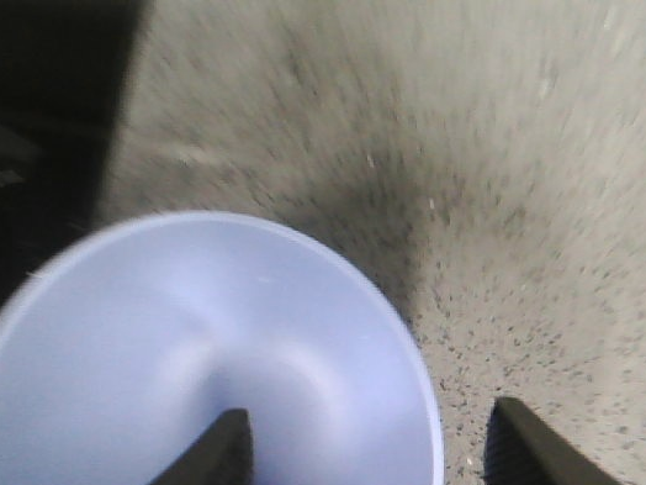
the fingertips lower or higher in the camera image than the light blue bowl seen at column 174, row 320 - lower
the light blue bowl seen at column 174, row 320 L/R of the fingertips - left
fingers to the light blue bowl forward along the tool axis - 11.6 cm
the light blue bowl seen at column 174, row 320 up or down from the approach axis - down
